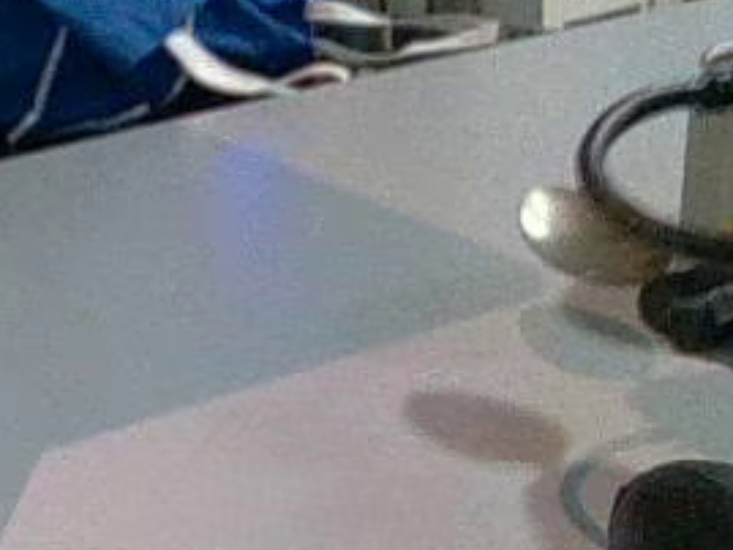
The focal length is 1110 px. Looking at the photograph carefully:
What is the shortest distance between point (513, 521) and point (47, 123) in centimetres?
67.8

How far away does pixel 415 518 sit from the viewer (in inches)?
13.68

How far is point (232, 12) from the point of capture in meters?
1.004

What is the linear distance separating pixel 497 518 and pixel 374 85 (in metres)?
0.617

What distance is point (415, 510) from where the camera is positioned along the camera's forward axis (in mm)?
352

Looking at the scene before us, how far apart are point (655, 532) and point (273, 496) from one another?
0.278m

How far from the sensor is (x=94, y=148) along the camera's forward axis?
2.701ft

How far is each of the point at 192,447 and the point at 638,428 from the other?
0.156 m

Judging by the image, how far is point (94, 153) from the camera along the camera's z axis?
809mm

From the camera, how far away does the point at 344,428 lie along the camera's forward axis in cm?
40.5

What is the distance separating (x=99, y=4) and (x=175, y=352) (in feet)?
1.702

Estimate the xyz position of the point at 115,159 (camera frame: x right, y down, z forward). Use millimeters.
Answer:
(-178, -82, 792)

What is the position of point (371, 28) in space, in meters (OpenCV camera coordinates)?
(0.004, -0.230, 1.095)

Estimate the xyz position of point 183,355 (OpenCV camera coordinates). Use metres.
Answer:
(-0.078, 0.035, 0.473)

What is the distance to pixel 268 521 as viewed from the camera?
350 millimetres

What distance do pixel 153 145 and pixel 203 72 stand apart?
0.147 m

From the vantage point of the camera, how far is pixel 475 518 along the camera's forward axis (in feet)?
1.134

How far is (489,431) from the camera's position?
1.301 ft
